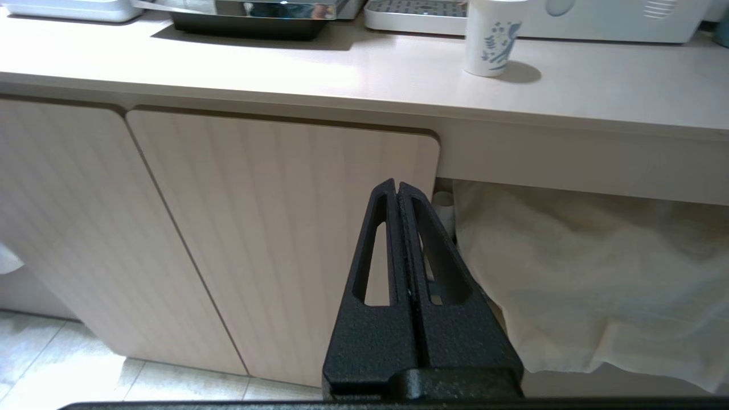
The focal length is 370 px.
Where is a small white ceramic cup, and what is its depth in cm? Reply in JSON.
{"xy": [497, 46], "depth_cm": 43.5}
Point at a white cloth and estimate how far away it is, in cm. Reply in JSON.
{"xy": [598, 266], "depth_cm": 68.8}
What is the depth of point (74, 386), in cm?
104.6
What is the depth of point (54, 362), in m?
1.092
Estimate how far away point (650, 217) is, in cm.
67.7
